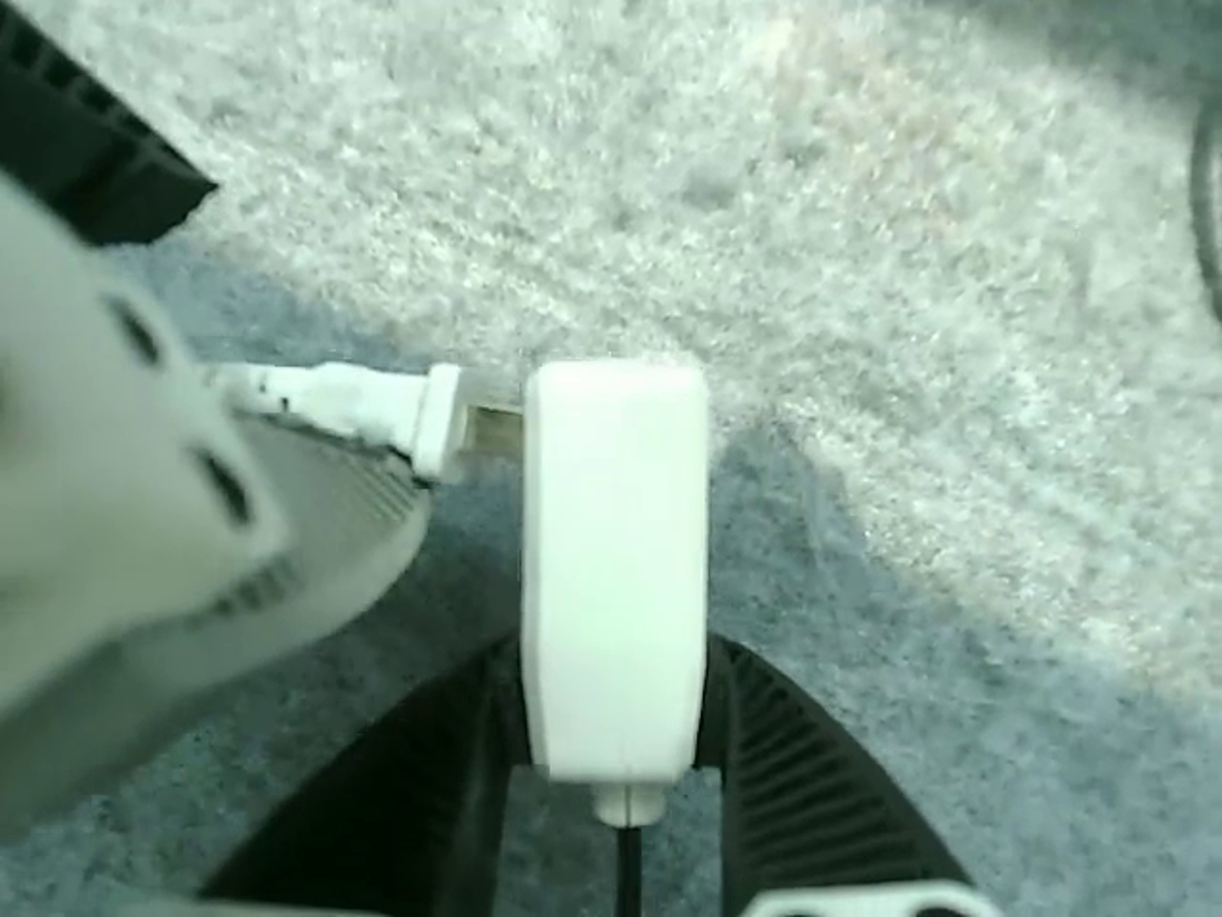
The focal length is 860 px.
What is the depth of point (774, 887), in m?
0.078
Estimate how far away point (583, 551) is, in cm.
10.4
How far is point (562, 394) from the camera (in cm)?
10.6
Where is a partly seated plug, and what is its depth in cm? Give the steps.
Location: (617, 428)
Edges: (612, 824), (617, 362)
Span in pixels = sqrt((617 - 612)^2 + (824 - 362)^2) = 462 px
True span ≈ 5.7 cm
Distance from the camera = focal length * true span / span in pixels = 860 * 5.7 / 462 = 10.6 cm
